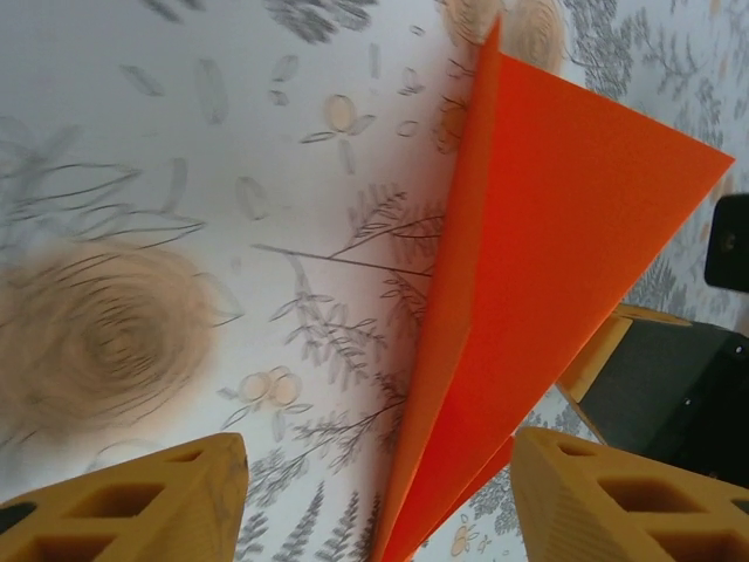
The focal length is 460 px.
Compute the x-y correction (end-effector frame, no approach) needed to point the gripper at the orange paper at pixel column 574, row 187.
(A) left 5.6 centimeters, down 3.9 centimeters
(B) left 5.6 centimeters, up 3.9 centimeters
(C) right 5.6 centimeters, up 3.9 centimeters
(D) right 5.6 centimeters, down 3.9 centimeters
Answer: C
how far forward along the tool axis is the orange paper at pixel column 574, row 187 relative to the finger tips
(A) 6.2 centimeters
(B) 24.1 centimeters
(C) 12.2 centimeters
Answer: A
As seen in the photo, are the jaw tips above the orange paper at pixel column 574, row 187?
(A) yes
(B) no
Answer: B
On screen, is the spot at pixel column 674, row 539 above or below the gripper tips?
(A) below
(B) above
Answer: A
